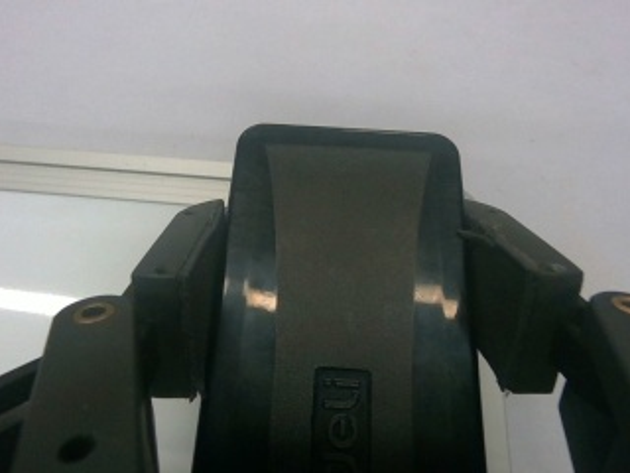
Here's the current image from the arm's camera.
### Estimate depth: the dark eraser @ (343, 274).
It's roughly 8.4 centimetres from the lens.

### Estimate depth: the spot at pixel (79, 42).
It's roughly 18.8 centimetres from the lens.

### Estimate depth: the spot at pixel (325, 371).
It's roughly 7.6 centimetres from the lens.

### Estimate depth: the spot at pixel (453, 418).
It's roughly 7.5 centimetres from the lens.

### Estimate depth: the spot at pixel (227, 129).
It's roughly 17.0 centimetres from the lens.

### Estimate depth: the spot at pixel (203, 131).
It's roughly 16.9 centimetres from the lens.

